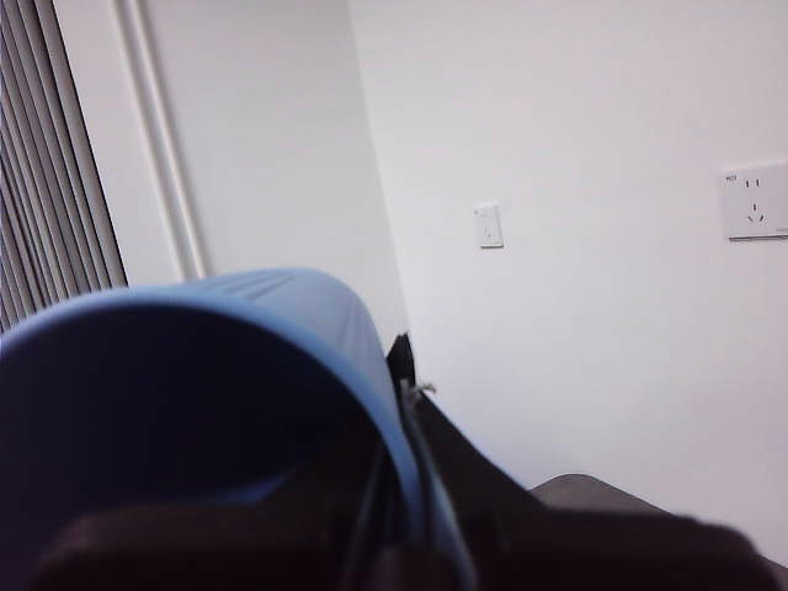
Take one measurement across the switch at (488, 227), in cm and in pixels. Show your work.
Physical span ≈ 8.9 cm
Edge pixels: (485, 203), (491, 247)
Span in pixels = sqrt((491 - 485)^2 + (247 - 203)^2) = 44 px
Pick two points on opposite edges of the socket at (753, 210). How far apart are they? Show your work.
Physical span ≈ 9.1 cm
Edge pixels: (753, 165), (753, 240)
Span in pixels = 240 - 165 = 75 px
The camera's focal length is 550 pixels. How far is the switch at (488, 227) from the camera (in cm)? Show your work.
Distance from the camera = focal length * physical span / span in pixels = 550 * 8.9 / 44 = 111.2 cm
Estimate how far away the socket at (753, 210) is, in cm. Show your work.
Distance from the camera = focal length * physical span / span in pixels = 550 * 9.1 / 75 = 66.7 cm
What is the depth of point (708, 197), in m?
0.74
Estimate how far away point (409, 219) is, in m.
1.37
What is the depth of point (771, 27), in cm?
63.1
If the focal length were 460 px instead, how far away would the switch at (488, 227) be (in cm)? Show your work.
Distance from the camera = focal length * physical span / span in pixels = 460 * 8.9 / 44 = 93.0 cm
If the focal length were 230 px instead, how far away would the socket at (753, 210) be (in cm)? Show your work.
Distance from the camera = focal length * physical span / span in pixels = 230 * 9.1 / 75 = 27.9 cm
